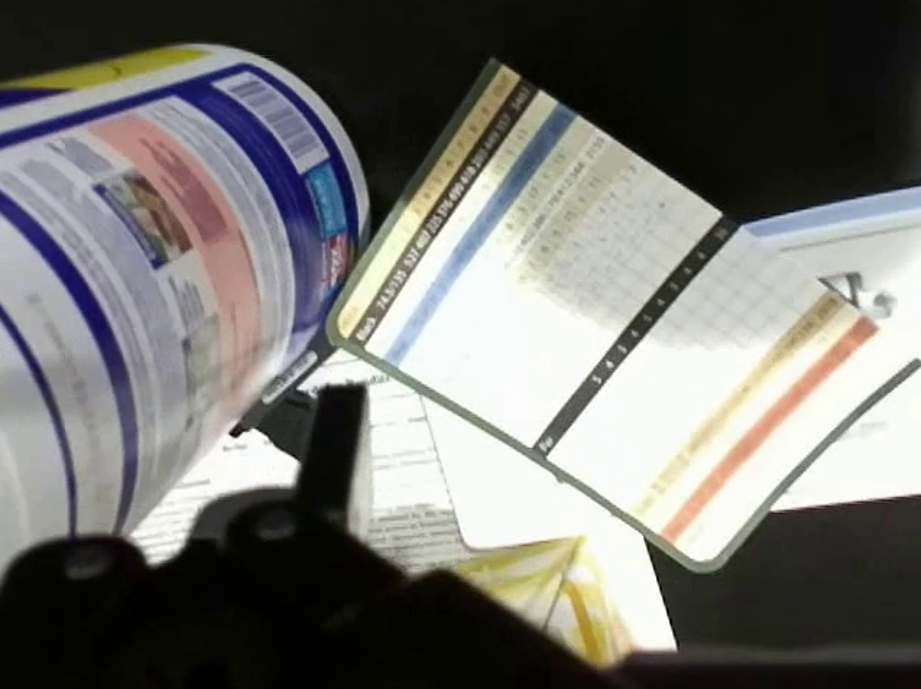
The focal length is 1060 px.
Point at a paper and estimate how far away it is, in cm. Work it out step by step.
Pixel: (564, 296)
Opposite edges: (407, 196), (811, 463)
Size in pixels = sqrt((811 - 407)**2 + (463 - 196)**2) = 484 px
Actual size ~ 15.5 cm
Distance from the camera = focal length * actual size / size in pixels = 1060 * 15.5 / 484 = 33.9 cm
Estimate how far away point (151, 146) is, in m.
0.23
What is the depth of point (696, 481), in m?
0.35
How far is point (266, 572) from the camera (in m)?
0.11
